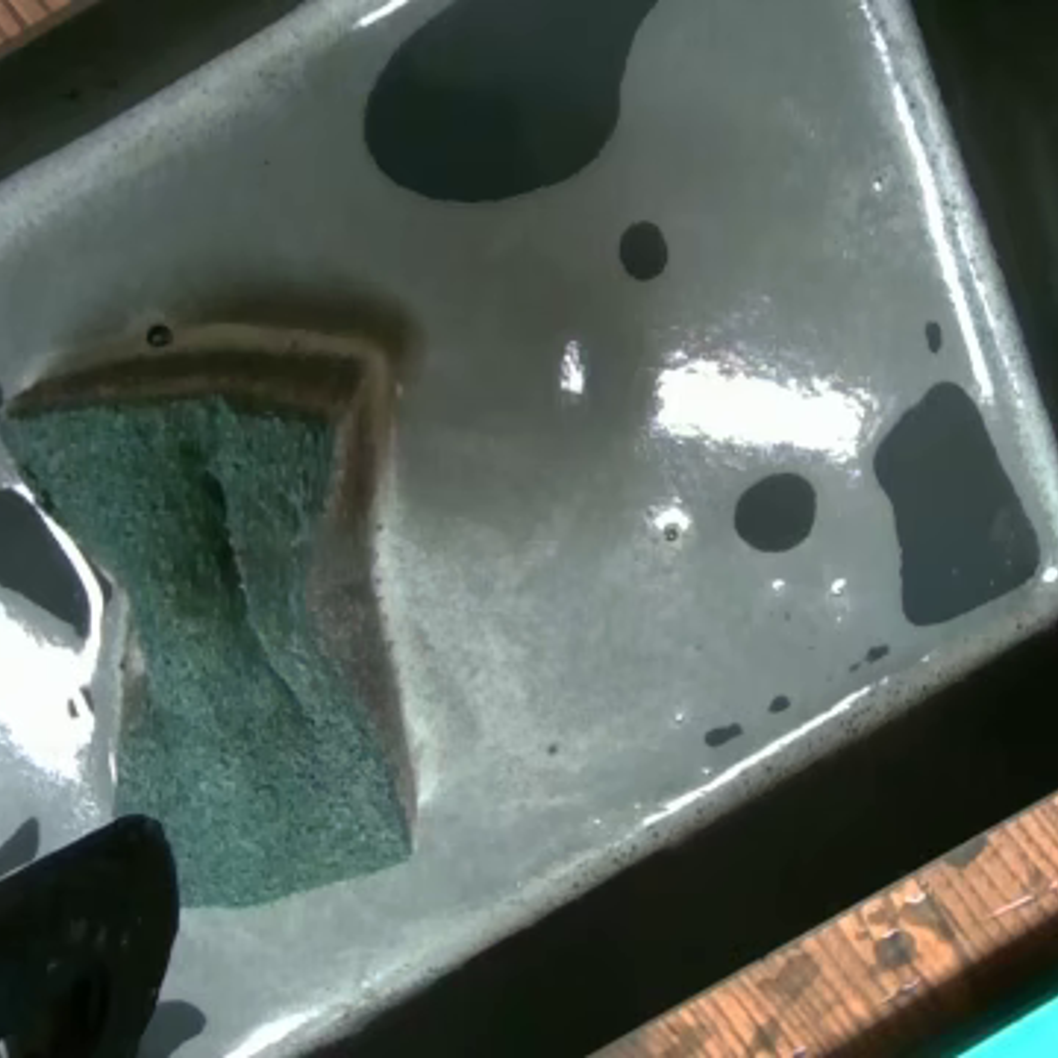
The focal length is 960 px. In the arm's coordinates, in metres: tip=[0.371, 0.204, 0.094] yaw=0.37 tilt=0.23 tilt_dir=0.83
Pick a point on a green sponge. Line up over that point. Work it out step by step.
Green sponge: at (239, 648)
Going straight down, the gripper lands at: (533, 540)
Gap right in the image ≈ -0.049 m
Gap up in the image ≈ -0.004 m
Image right, in the arm's axes = (cos(yaw), sin(yaw)) = (cos(0.37), sin(0.37)) = (0.932, 0.362)
Image up, in the arm's axes = (-sin(yaw), cos(yaw)) = (-0.362, 0.932)
Move = gap right · image right + gap up · image up = -0.049 · (0.932, 0.362) + (-0.004) · (-0.362, 0.932) = (-0.044, -0.021) m
New position = tip + move = (0.371, 0.204) + (-0.044, -0.021) = (0.327, 0.183) m
Distance to move = √((-0.044)² + (-0.021)²) = 0.049 m
Lined up to begin with (within 0.02 m)? 0.049 ≥ 0.02, so no
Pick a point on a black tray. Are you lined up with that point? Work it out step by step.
Black tray: at (665, 559)
Going straight down, the gripper lands at: (533, 540)
Gap right in the image ≈ 0.026 m
Gap up in the image ≈ -0.006 m
Image right, in the arm's axes = (cos(yaw), sin(yaw)) = (cos(0.37), sin(0.37)) = (0.932, 0.362)
Image up, in the arm's axes = (-sin(yaw), cos(yaw)) = (-0.362, 0.932)
Move = gap right · image right + gap up · image up = 0.026 · (0.932, 0.362) + (-0.006) · (-0.362, 0.932) = (0.026, 0.004) m
New position = tip + move = (0.371, 0.204) + (0.026, 0.004) = (0.397, 0.208) m
Distance to move = √(0.026² + 0.004²) = 0.026 m
Lined up (within 0.02 m)? 0.026 ≥ 0.02, so no
